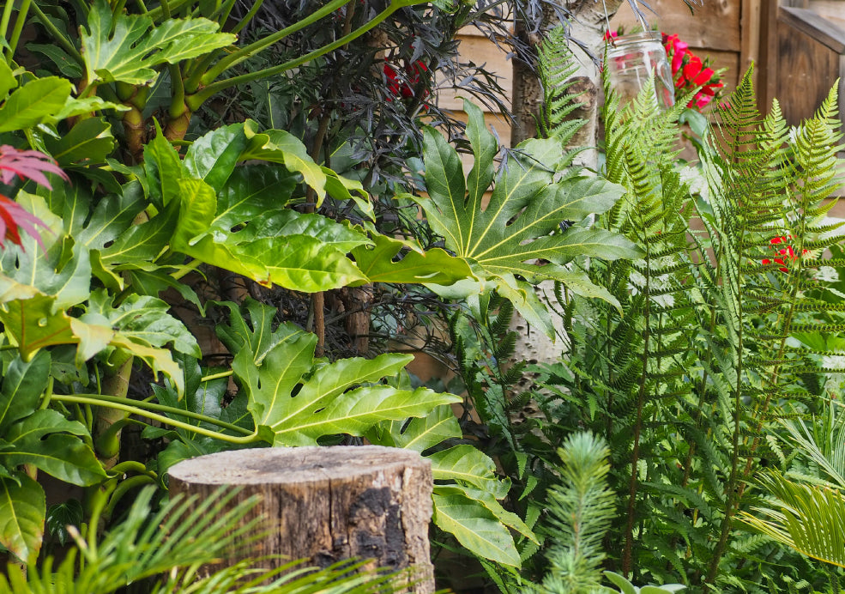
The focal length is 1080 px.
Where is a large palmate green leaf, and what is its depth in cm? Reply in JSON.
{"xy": [316, 384], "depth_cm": 120.3}
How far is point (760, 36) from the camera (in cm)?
218.1
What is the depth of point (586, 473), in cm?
73.0
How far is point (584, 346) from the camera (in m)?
1.482
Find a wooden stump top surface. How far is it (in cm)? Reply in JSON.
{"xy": [292, 463], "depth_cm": 103.9}
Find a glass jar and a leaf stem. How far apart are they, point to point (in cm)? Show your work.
Glass jar: pixel (640, 67), depth: about 171.7 cm
Leaf stem: pixel (162, 418), depth: about 111.9 cm
Offset across the image: about 78.9 cm
Depth offset = 171.7 - 111.9 = 59.8 cm
Total distance = sqrt(offset across the image^2 + depth offset^2) = sqrt(78.9^2 + 59.8^2) = 99.0 cm
